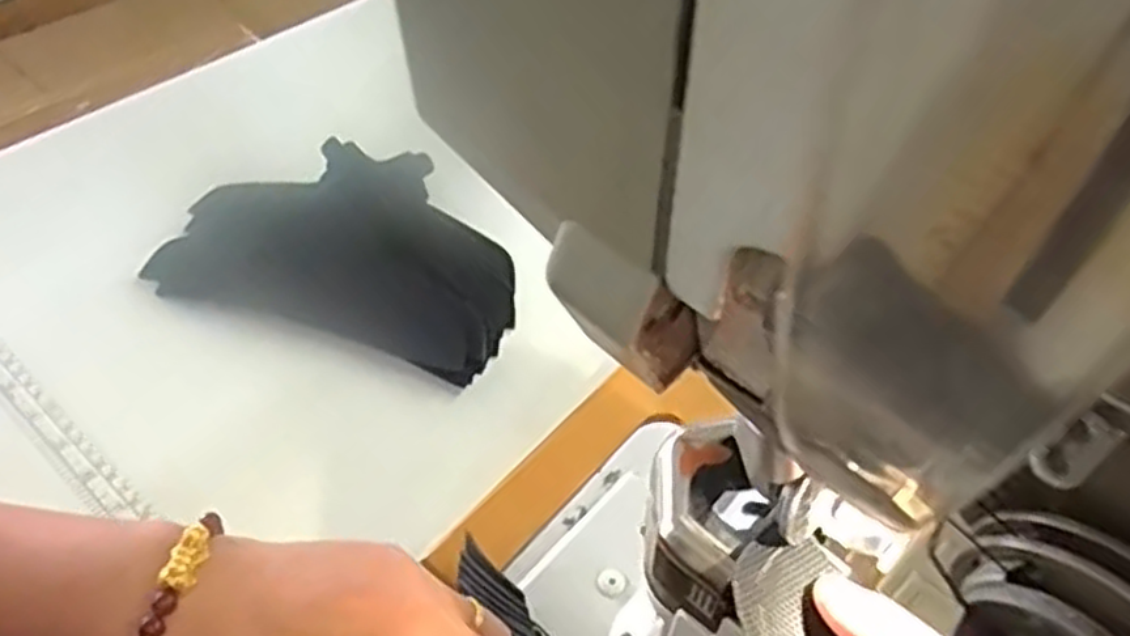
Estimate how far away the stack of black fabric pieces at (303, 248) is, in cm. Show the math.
Endpoints: (190, 210), (516, 309)
True size ≈ 20.2 cm
Size in the image = √((516 - 190)² + (309 - 210)²) = 341 px
Focal length ≈ 920 px
Distance = focal length · true size / size in the image = 920 · 20.2 / 341 = 54.5 cm
